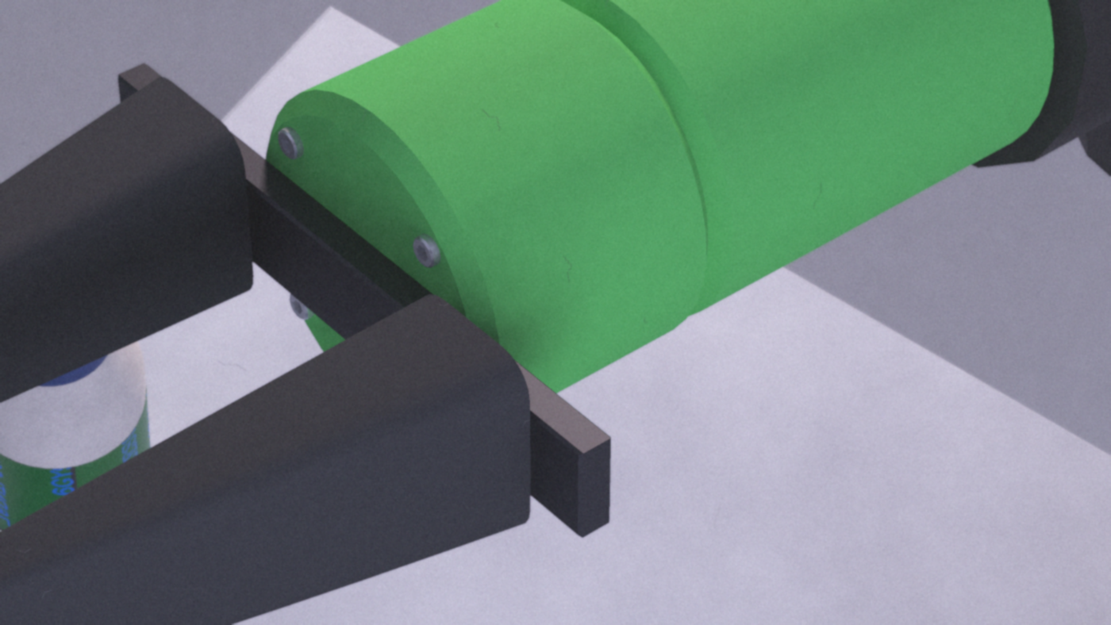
How much distance separates the camera from the point at (558, 329), in metres? Round it.
I'd estimate 0.46 m.
How much distance separates the camera from the point at (1, 419), in metres? Round it.
I'd estimate 0.74 m.
How much distance separates the camera from the point at (93, 431), in metres? Round it.
I'd estimate 0.74 m.
How much distance separates the camera from the point at (1080, 201), in metres? Round it.
I'd estimate 2.05 m.
How much distance separates the camera from the point at (37, 437), in metres? Round it.
I'd estimate 0.74 m.
